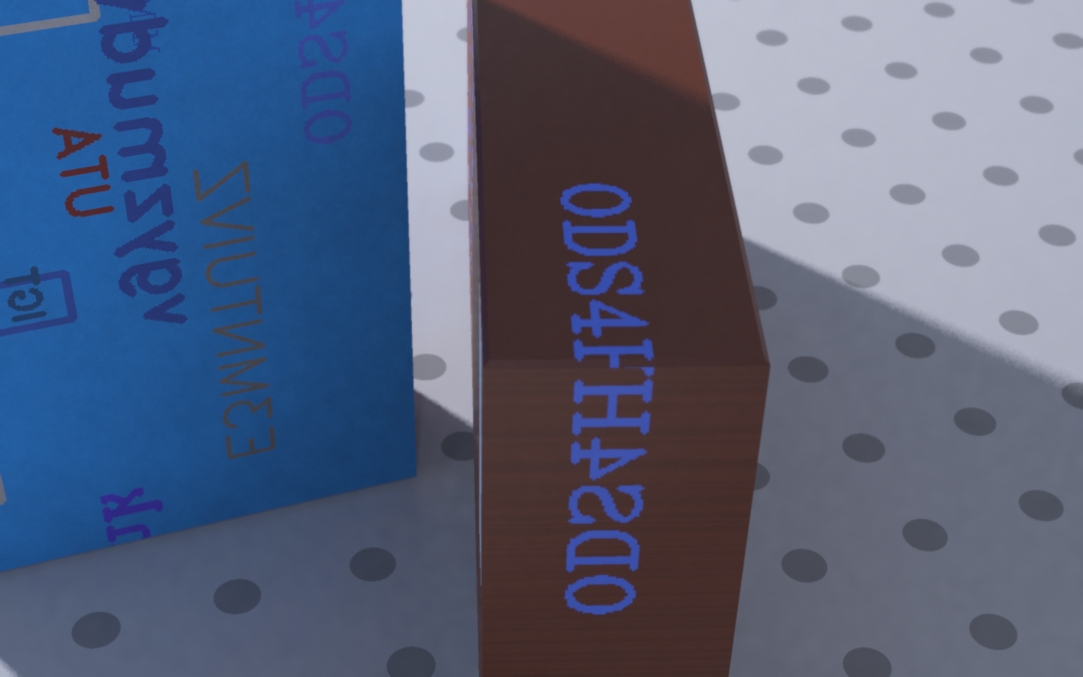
Seen from the camera, the spot at [135, 158] lies at a depth of 28 cm.
The spot at [375, 410] lies at roughly 33 cm from the camera.
Judging by eye, the spot at [678, 618] is 26 cm from the camera.
Out of the spot at [678, 396] and the spot at [293, 344], closest to the camera is the spot at [678, 396].
The spot at [410, 93] has a depth from the camera of 45 cm.
The camera sees the spot at [123, 355] at a depth of 31 cm.
